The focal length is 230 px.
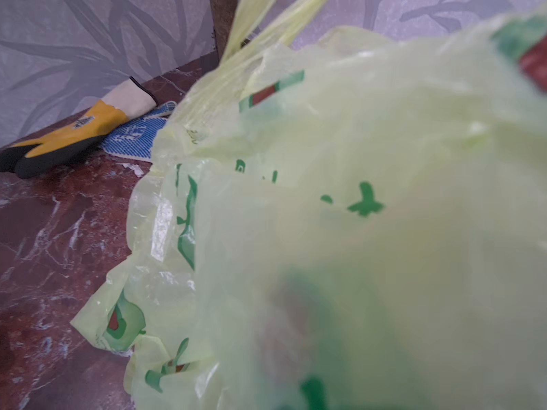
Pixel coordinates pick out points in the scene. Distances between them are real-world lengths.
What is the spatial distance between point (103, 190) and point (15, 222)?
11.2 centimetres

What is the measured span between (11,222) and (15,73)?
11.36 inches

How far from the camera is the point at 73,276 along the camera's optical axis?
0.289 meters

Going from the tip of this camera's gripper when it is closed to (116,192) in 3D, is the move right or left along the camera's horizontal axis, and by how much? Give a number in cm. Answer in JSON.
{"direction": "left", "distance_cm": 24.4}

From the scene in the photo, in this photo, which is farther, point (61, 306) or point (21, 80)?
point (21, 80)

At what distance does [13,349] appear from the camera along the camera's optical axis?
246 millimetres

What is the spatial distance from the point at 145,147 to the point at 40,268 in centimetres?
21.3

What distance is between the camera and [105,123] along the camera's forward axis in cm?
40.3

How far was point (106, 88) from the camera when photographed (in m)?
0.548

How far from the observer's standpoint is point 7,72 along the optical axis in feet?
1.399

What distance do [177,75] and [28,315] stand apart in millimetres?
498

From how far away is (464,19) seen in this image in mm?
386

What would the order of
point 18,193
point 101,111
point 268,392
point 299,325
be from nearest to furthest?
point 268,392 → point 299,325 → point 18,193 → point 101,111

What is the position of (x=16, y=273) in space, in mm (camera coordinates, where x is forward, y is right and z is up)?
(290, -316, -79)

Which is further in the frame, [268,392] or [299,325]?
[299,325]

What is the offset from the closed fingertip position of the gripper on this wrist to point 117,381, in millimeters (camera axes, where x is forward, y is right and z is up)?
(135, -157, -112)

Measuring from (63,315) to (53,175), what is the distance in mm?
229

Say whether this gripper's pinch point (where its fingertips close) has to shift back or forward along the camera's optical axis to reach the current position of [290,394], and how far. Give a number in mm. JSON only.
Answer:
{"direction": "back", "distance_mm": 26}

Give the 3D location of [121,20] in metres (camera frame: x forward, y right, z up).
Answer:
(0.507, -0.328, 0.372)

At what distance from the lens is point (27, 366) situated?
238mm

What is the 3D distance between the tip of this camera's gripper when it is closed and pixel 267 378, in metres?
0.029

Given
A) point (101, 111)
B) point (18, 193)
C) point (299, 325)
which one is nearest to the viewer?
point (299, 325)

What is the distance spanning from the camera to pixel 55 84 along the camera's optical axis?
48.0 centimetres

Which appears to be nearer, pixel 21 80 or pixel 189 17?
pixel 21 80

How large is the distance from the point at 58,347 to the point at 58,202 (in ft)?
0.661

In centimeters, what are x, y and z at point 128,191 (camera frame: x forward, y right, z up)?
(36.3, -22.4, 2.0)

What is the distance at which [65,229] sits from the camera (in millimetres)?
325
